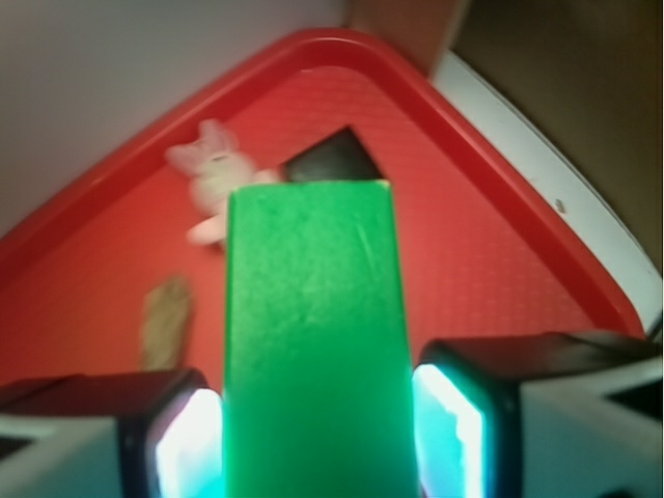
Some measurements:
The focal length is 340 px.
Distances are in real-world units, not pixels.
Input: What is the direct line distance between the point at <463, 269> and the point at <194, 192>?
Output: 6.7 inches
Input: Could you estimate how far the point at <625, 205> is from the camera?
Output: 8.0 inches
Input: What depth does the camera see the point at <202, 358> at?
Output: 7.7 inches
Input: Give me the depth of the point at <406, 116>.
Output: 8.8 inches
